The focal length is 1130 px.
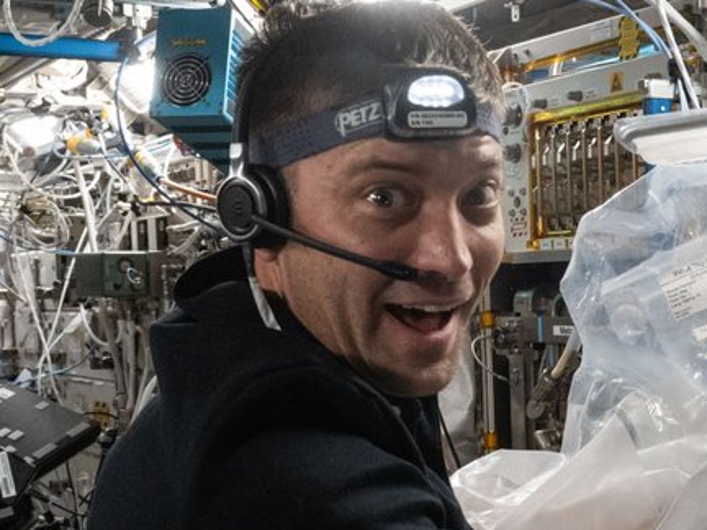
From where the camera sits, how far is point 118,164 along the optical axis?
5.24 metres

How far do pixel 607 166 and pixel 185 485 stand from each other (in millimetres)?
1469

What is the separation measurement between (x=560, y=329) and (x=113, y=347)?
326 centimetres

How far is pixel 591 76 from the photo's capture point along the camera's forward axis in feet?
7.78

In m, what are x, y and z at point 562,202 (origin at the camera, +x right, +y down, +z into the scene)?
(0.46, -0.14, 2.45)

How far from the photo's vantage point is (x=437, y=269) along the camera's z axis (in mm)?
1311

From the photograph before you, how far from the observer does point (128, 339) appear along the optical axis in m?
5.25

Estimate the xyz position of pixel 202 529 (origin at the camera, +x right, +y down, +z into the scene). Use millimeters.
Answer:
(-140, 252, 1096)

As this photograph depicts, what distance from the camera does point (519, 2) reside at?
2955 millimetres

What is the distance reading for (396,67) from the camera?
132 centimetres

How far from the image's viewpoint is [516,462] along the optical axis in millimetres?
1736

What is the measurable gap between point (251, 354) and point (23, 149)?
5.03 meters

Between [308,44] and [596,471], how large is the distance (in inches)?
26.0

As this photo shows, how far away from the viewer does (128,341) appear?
5.25 m

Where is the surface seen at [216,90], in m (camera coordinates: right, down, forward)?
(-0.22, -0.29, 2.02)

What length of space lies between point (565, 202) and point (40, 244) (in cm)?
403

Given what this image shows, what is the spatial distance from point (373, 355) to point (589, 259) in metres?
0.50

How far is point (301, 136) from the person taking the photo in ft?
4.51
